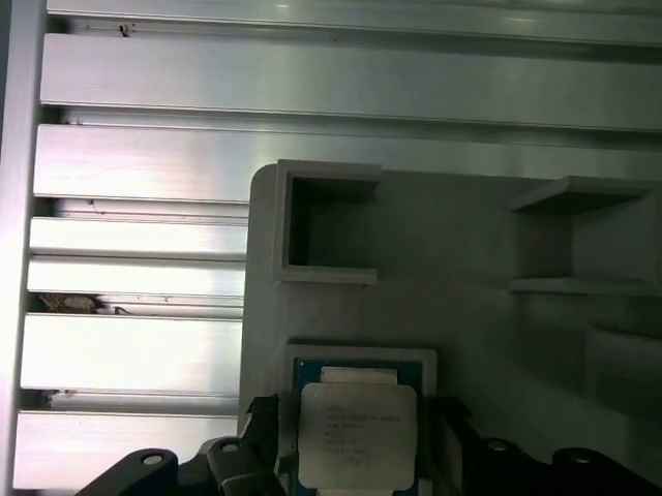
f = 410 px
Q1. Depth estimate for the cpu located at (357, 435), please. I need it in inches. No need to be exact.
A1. 6 inches.

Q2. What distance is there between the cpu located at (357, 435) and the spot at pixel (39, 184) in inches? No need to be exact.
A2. 6 inches.

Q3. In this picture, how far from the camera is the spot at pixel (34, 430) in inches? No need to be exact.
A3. 6 inches.

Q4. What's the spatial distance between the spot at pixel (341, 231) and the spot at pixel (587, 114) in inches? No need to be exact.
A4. 5 inches.

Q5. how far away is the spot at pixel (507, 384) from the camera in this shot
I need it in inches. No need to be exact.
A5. 7 inches.

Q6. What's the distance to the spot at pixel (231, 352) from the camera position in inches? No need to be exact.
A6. 7 inches.

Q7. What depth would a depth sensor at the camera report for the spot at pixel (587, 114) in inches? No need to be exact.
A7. 7 inches.

